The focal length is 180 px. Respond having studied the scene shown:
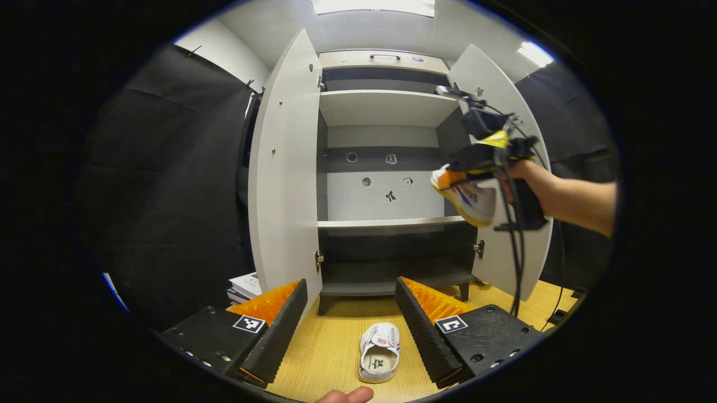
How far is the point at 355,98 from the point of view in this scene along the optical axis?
0.505 metres

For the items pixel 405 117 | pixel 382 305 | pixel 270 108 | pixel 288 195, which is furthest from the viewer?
pixel 405 117

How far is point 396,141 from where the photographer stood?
69.8 cm

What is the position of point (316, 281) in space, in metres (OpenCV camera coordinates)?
(-0.102, 0.222, 0.403)

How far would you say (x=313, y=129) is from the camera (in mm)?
452

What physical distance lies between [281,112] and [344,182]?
1.495ft

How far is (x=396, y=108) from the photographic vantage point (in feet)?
1.860

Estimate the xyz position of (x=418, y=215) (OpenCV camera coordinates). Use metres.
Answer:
(0.249, 0.052, 0.697)

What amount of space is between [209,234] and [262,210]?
66.9 cm

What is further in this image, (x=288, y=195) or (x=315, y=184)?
(x=315, y=184)

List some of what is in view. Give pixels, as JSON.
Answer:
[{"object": "shoe cabinet", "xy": [387, 59]}, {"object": "floor", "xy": [330, 352]}]

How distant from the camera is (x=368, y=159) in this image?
2.276 ft

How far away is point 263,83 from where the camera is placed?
890 millimetres

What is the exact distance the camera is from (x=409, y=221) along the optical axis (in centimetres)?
43.2

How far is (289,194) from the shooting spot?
30.9 centimetres

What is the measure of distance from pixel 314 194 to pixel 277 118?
0.262m

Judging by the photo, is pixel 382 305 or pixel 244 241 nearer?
pixel 382 305

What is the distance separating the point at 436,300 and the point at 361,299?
1.695ft
